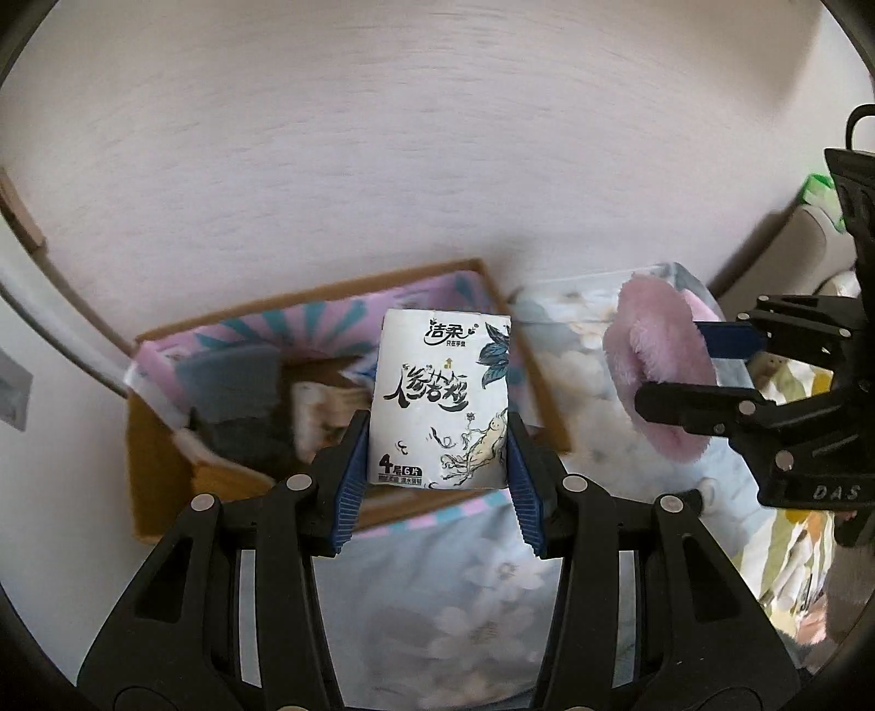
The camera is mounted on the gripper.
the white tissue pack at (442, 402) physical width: 1.9 in.
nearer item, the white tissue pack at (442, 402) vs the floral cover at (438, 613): The white tissue pack.
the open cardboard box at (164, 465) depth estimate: 8.5 in.
